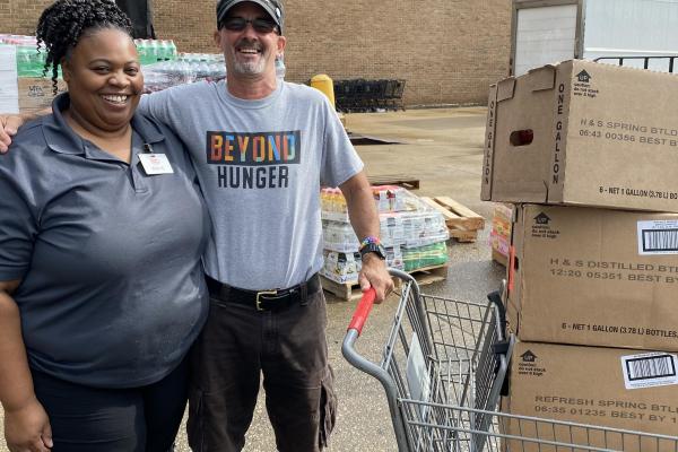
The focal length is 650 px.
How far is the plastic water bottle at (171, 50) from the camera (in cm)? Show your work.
Edge pixels: (170, 40), (172, 59)
Real size: about 16.9 cm
Size in pixels = sqrt((172 - 170)^2 + (59 - 40)^2) = 19 px
Depth = focal length * real size / size in pixels = 650 * 16.9 / 19 = 578.2 cm
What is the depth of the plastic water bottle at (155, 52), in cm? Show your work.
Edge pixels: (155, 39), (154, 62)
Real size: about 19.6 cm
Size in pixels = sqrt((155 - 154)^2 + (62 - 39)^2) = 23 px
Depth = focal length * real size / size in pixels = 650 * 19.6 / 23 = 553.9 cm
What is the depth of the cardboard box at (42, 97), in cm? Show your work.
Edge pixels: (17, 89), (66, 89)
Real size: about 35.0 cm
Size in pixels = 66 - 17 = 49 px
Depth = focal length * real size / size in pixels = 650 * 35.0 / 49 = 464.3 cm
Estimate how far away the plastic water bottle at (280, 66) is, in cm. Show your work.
Edge pixels: (280, 55), (281, 79)
Real size: about 16.2 cm
Size in pixels = sqrt((281 - 280)^2 + (79 - 55)^2) = 24 px
Depth = focal length * real size / size in pixels = 650 * 16.2 / 24 = 438.8 cm
